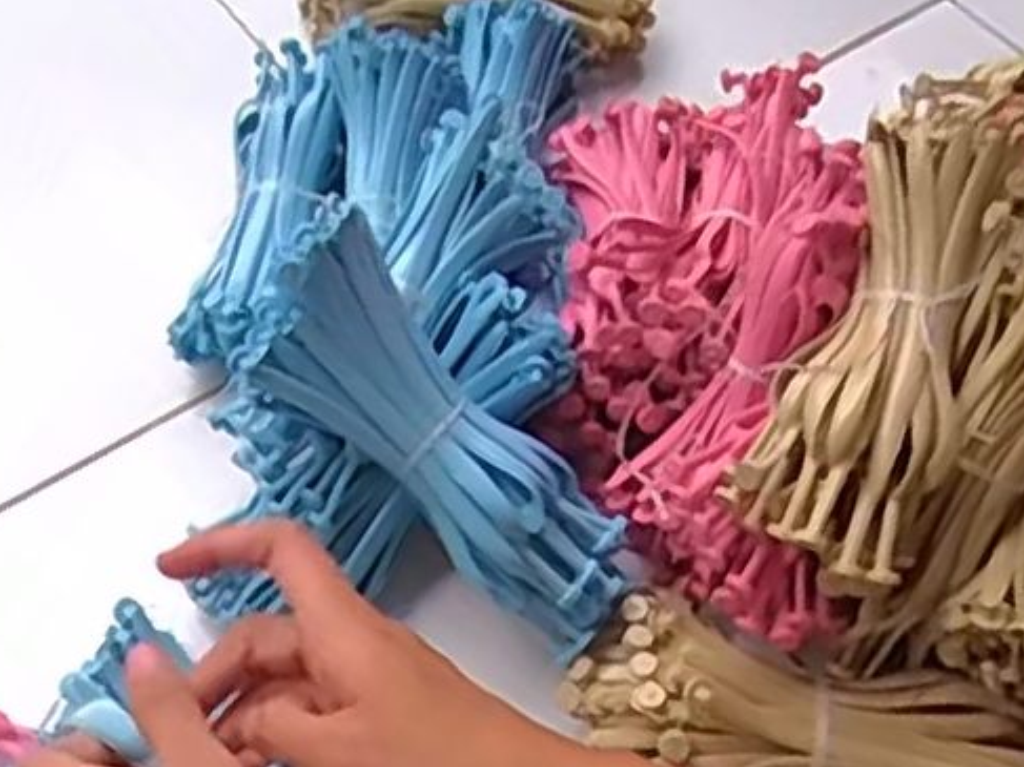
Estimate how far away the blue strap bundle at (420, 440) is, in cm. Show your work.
Edge pixels: (277, 261), (590, 641)
Physical size: about 22.1 cm
Size in pixels = sqrt((590 - 277)^2 + (641 - 261)^2) = 492 px
Focal length: about 1360 px
Distance = focal length * physical size / size in pixels = 1360 * 22.1 / 492 = 61.1 cm
